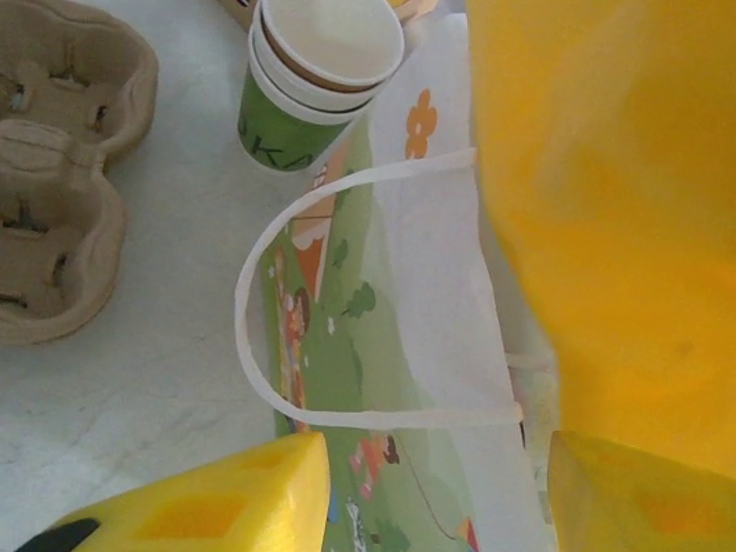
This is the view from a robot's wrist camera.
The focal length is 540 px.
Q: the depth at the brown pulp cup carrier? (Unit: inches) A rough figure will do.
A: I'd say 12 inches.
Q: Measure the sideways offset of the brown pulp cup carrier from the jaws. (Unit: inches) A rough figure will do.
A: 8 inches to the left, more or less.
